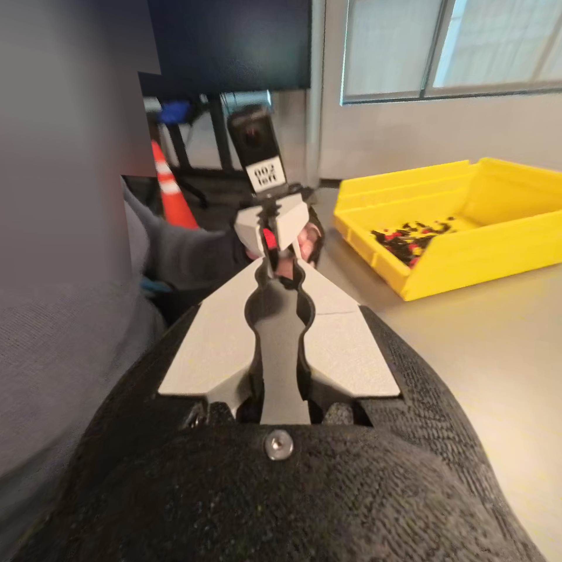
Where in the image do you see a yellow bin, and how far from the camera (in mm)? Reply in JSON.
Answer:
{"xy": [474, 267], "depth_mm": 292}

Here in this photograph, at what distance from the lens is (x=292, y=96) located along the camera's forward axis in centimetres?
222.0

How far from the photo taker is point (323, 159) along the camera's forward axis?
8.741 feet

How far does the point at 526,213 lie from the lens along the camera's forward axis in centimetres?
38.0

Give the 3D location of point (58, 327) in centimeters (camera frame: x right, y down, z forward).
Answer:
(-17.6, 3.7, 18.7)

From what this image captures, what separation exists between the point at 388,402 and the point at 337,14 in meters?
3.01

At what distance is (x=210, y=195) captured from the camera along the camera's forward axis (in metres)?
2.73

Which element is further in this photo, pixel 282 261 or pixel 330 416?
pixel 282 261

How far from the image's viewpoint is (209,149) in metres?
3.04

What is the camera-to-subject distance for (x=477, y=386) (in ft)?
0.72

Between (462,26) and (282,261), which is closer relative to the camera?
(282,261)

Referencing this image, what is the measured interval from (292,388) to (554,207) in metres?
0.46

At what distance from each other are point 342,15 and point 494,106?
1477mm

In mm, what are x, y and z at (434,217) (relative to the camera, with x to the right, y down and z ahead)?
(307, -126, 473)

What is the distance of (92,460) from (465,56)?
3.02 metres

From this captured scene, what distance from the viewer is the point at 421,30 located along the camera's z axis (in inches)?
74.86

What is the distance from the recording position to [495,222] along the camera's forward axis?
0.42m

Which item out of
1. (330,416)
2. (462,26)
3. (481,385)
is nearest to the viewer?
(330,416)
